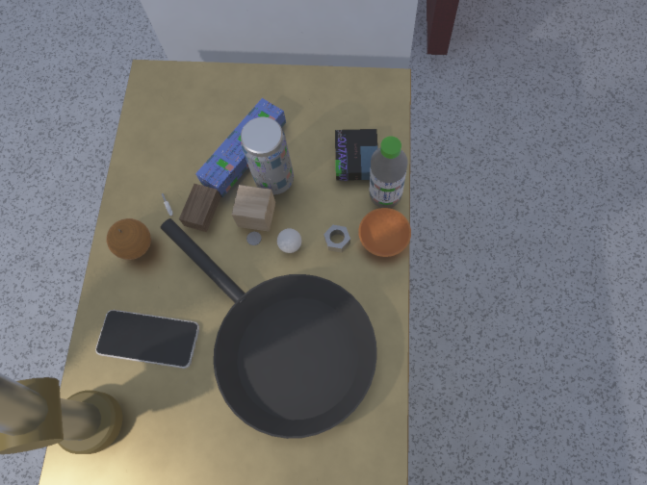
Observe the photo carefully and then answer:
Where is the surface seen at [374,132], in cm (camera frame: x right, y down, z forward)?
(8.8, -19.1, 96.3)

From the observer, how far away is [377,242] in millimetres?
916

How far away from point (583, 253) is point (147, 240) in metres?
1.19

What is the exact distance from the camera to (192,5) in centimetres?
112.8

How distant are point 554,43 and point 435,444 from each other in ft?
4.31

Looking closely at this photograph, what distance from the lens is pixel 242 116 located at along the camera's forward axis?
1.02 metres

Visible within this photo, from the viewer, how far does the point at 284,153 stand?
863 millimetres

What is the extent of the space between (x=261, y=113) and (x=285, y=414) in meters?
0.51

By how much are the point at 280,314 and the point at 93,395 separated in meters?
0.29

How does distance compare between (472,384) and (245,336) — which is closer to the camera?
(245,336)

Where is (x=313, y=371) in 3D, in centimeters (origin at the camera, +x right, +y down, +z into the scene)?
(-1.5, 19.7, 84.9)

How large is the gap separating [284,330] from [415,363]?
672 mm

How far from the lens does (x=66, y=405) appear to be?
728 millimetres

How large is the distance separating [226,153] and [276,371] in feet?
1.22

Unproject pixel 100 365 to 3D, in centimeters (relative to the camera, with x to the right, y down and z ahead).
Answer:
(-34.1, 18.8, 87.6)

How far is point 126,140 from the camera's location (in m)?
1.02

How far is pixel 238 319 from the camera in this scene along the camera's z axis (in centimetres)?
86.2

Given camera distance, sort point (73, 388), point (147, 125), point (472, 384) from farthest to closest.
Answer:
point (472, 384), point (147, 125), point (73, 388)

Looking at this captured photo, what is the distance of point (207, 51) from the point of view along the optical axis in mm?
1257

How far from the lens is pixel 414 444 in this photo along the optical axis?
1.38 metres

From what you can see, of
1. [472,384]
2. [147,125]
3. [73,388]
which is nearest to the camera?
[73,388]

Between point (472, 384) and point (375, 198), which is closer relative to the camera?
point (375, 198)
